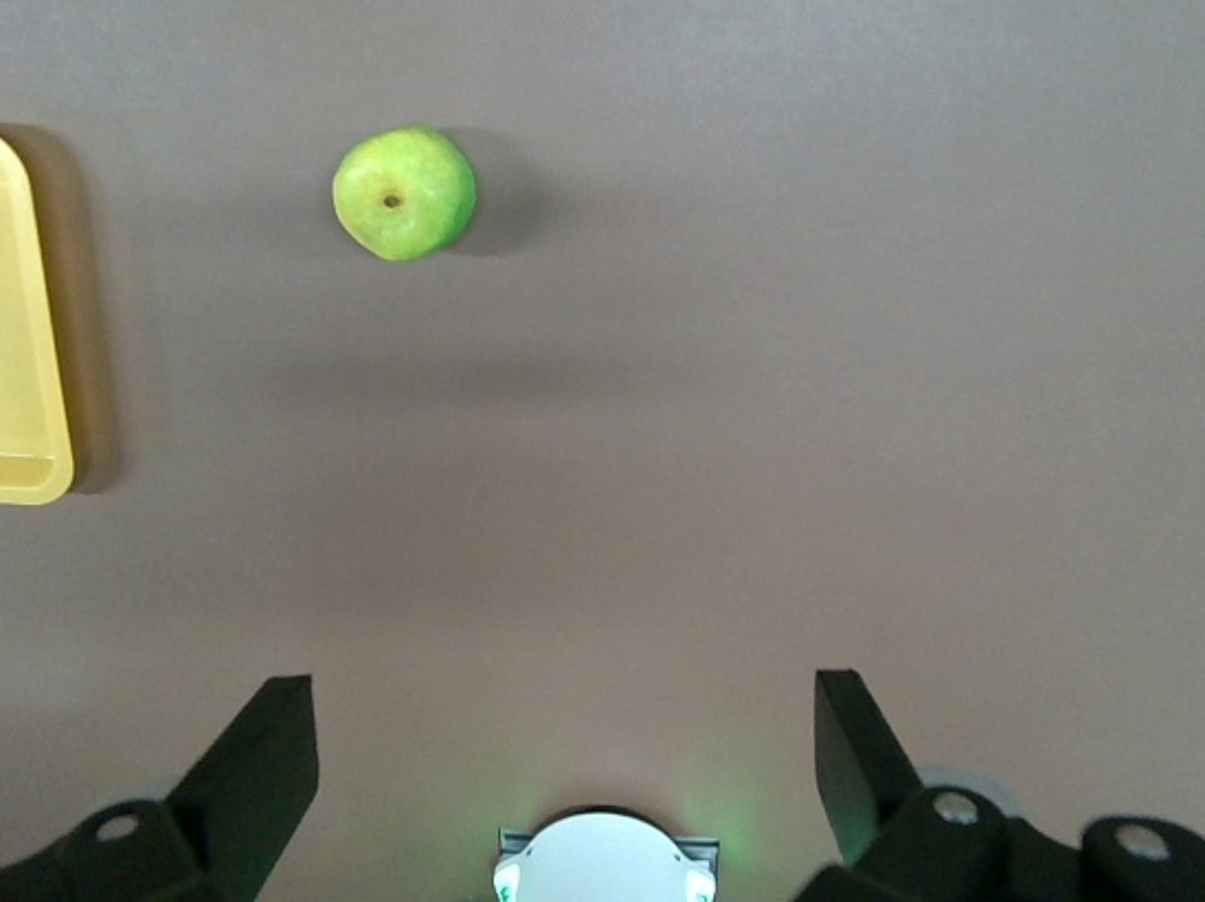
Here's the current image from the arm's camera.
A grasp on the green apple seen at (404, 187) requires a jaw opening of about 3.2 in.
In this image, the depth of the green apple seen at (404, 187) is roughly 19.0 in.
